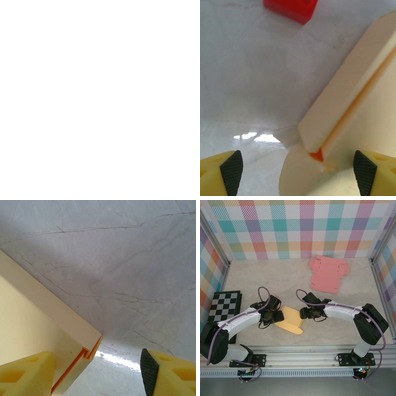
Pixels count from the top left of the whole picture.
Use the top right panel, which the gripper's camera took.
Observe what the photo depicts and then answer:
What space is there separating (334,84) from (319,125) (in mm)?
33

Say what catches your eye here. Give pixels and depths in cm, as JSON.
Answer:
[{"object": "box", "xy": [372, 94], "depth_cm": 9.1}]

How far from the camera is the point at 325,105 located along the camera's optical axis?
11.2cm

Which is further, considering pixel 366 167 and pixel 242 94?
pixel 242 94

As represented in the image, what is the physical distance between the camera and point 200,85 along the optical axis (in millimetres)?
112

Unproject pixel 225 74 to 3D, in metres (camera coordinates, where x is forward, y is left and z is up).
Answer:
(0.114, 0.052, 0.017)

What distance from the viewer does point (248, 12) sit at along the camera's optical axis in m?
0.108

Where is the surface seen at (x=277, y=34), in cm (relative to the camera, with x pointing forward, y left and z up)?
(11.5, 1.5, 4.6)

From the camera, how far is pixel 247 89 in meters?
0.119

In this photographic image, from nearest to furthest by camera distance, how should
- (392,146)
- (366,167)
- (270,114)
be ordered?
(366,167), (392,146), (270,114)

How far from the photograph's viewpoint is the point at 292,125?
13.2cm

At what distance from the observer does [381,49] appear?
92 millimetres

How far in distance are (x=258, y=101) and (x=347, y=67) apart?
0.234ft

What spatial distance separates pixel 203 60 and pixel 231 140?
0.205 feet

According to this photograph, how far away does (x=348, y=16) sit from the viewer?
0.122 meters

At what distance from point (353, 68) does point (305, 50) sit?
0.038 metres

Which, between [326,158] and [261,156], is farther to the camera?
[261,156]

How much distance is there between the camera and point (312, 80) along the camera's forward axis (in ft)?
0.417
